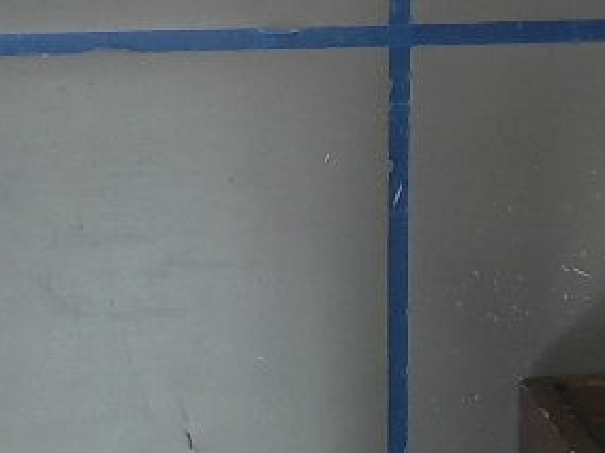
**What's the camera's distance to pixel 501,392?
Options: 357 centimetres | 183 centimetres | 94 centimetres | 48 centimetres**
48 centimetres

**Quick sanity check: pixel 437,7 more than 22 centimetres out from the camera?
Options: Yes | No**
Yes

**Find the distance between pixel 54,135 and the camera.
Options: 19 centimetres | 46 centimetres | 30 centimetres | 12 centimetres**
46 centimetres

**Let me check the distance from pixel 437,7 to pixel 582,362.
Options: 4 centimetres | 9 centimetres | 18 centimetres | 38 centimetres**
18 centimetres

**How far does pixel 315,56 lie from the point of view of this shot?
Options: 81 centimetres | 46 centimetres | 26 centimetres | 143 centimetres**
46 centimetres

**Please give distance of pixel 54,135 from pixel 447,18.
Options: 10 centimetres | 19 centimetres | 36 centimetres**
19 centimetres

